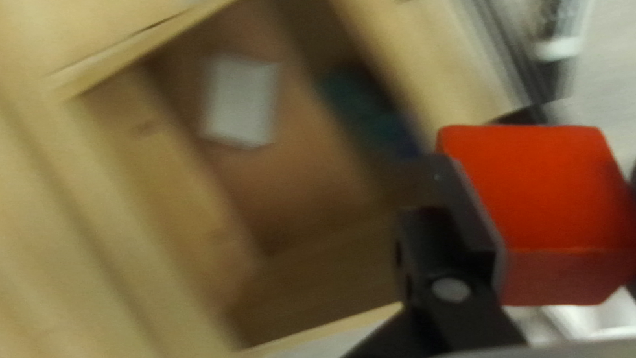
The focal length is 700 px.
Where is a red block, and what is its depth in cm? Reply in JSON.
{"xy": [542, 168], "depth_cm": 15.9}
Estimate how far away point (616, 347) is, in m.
0.086
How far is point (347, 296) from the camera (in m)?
0.334
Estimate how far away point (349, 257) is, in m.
0.377
